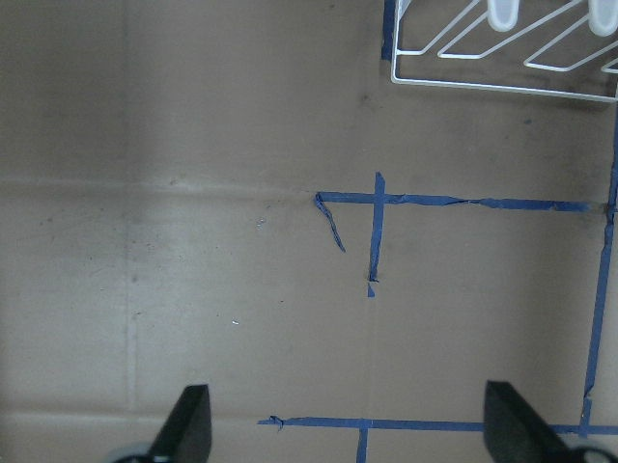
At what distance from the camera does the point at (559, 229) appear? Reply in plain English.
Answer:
In this image, the depth of the point at (559, 229) is roughly 46.1cm.
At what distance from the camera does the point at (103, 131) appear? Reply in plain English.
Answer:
In this image, the depth of the point at (103, 131) is roughly 44.3cm.
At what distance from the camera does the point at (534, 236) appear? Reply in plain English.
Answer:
In this image, the depth of the point at (534, 236) is roughly 46.2cm.
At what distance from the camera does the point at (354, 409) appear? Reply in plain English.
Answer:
In this image, the depth of the point at (354, 409) is roughly 48.1cm.
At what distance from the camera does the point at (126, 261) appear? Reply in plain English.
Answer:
In this image, the depth of the point at (126, 261) is roughly 45.9cm.
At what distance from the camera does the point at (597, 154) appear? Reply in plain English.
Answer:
In this image, the depth of the point at (597, 154) is roughly 45.2cm.
